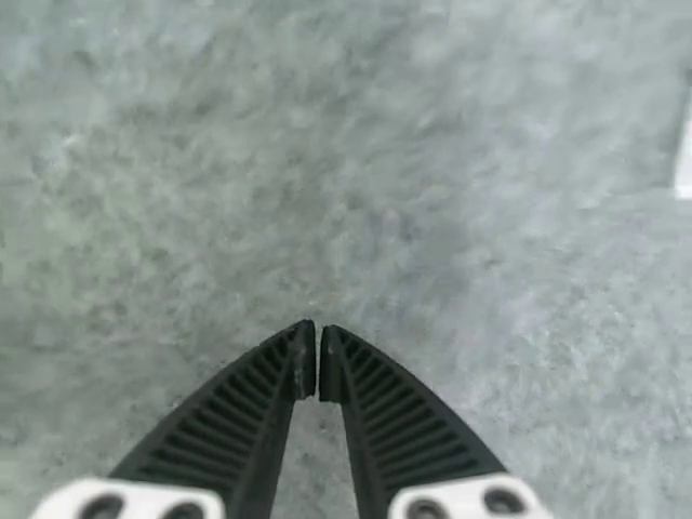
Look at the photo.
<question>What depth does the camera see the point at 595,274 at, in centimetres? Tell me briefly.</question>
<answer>Relative to the camera, the point at 595,274 sits at a depth of 13.9 centimetres.</answer>
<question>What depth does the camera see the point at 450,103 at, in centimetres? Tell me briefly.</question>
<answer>Relative to the camera, the point at 450,103 sits at a depth of 13.1 centimetres.</answer>
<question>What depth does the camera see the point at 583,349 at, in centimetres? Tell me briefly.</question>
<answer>Relative to the camera, the point at 583,349 sits at a depth of 14.2 centimetres.</answer>
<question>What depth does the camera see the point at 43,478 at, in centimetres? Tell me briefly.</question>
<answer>Relative to the camera, the point at 43,478 sits at a depth of 13.3 centimetres.</answer>
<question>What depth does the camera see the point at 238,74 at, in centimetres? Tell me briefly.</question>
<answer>Relative to the camera, the point at 238,74 sits at a depth of 12.6 centimetres.</answer>
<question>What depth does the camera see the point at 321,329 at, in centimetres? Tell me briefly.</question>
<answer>Relative to the camera, the point at 321,329 sits at a depth of 13.4 centimetres.</answer>
